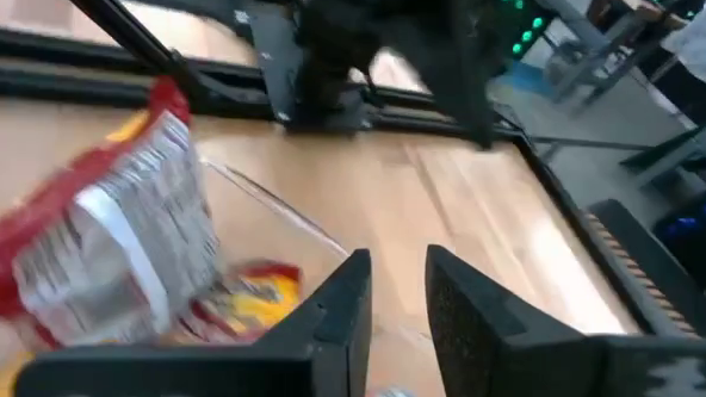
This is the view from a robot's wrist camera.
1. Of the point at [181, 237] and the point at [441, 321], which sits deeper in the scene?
That's the point at [181, 237].
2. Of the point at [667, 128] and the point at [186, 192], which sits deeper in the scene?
That's the point at [667, 128].
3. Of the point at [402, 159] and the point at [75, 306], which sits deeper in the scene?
That's the point at [402, 159].
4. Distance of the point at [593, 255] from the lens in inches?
20.6 inches from the camera.
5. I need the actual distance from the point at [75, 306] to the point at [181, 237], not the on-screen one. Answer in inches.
The distance is about 2.2 inches.
